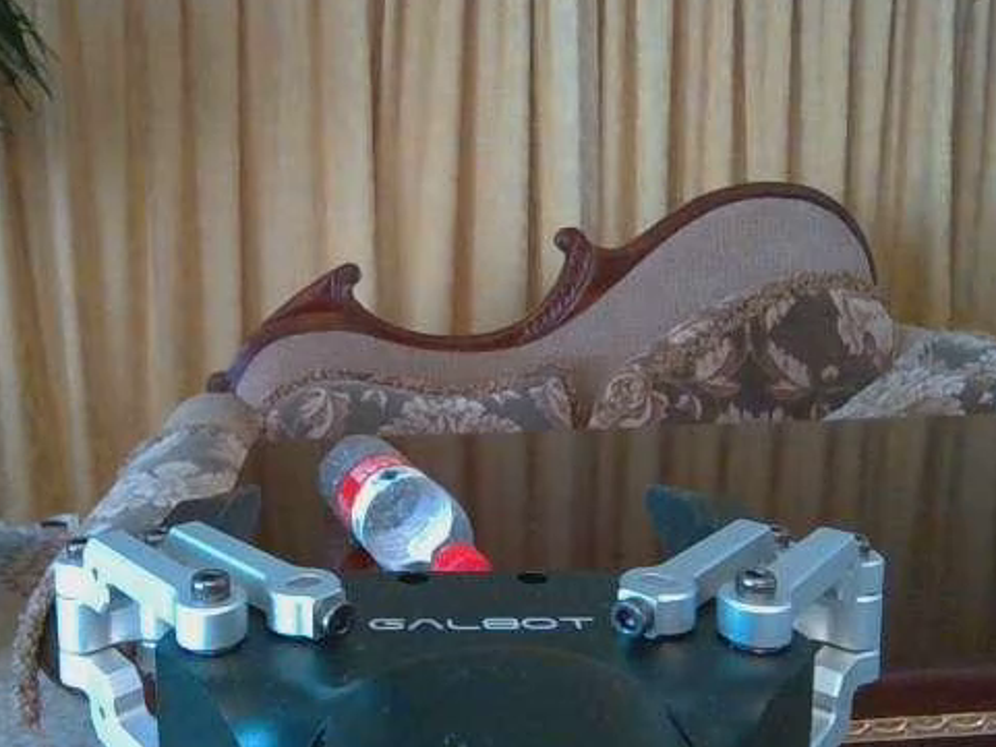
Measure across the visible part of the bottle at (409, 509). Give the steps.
True size: about 6.8 cm
Edges: (367, 552), (436, 483)
Size in the image = sqrt((436 - 367)^2 + (552 - 483)^2) = 98 px
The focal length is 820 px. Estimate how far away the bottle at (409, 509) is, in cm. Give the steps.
Depth = focal length * true size / size in the image = 820 * 6.8 / 98 = 56.9 cm
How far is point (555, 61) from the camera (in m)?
2.48
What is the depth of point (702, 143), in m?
2.61
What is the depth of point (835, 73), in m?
2.59
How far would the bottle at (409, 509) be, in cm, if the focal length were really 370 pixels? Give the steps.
Depth = focal length * true size / size in the image = 370 * 6.8 / 98 = 25.7 cm
